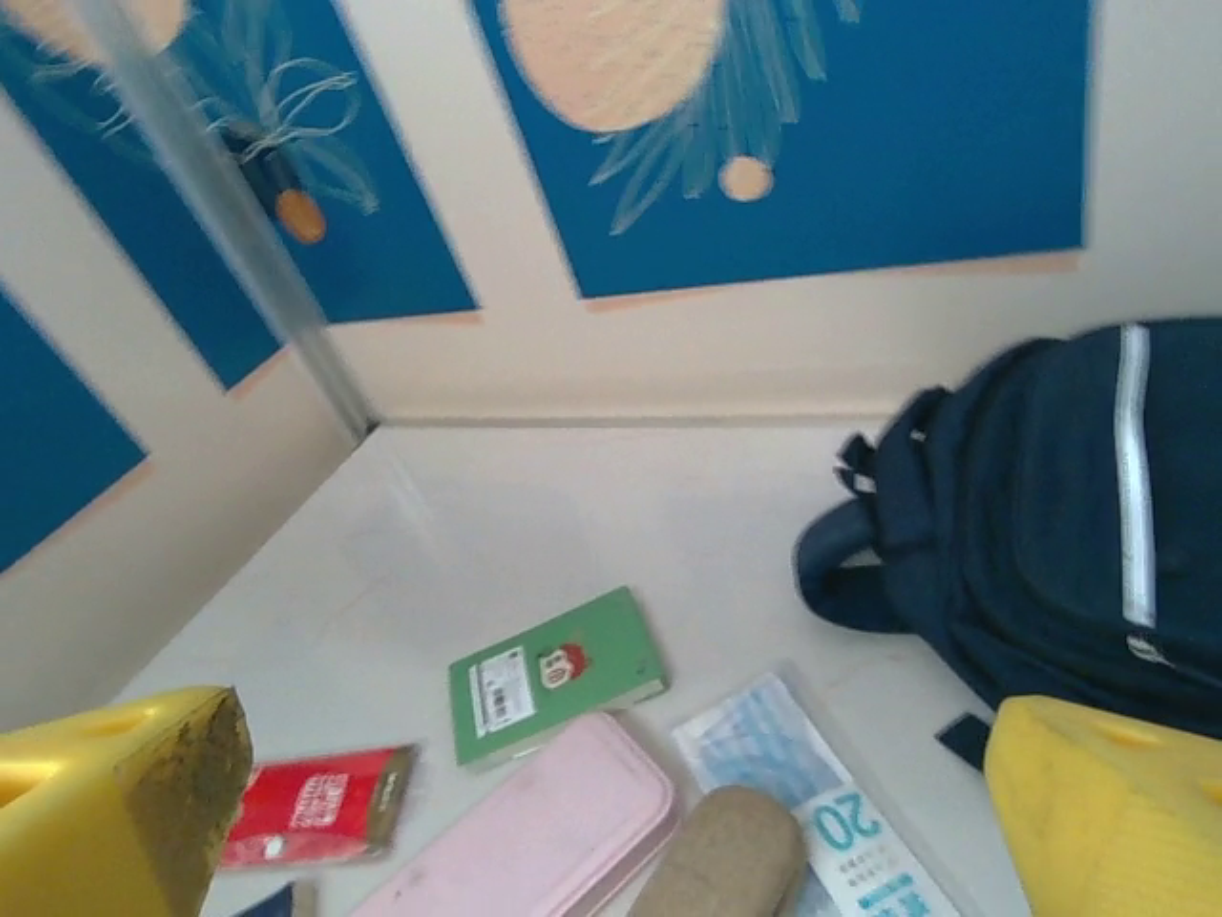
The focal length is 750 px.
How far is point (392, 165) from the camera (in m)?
0.716
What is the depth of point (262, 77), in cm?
71.4
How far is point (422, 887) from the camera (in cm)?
41.0
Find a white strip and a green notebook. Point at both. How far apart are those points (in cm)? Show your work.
White strip: at (1135, 335), depth ~ 47.7 cm
Green notebook: at (592, 658), depth ~ 51.6 cm
Gap across the image ~ 41.0 cm
Depth gap = 51.6 - 47.7 = 3.9 cm
Straight-line distance = sqrt(gap across the image**2 + depth gap**2) = sqrt(41.0**2 + 3.9**2) = 41.2 cm
